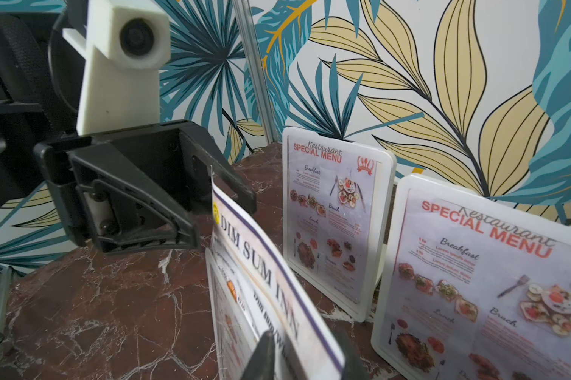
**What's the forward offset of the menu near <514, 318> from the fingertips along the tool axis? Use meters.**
0.069 m.

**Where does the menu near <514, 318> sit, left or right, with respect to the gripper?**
Right.

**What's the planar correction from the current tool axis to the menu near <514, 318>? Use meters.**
0.155 m to the right, then 0.071 m down.

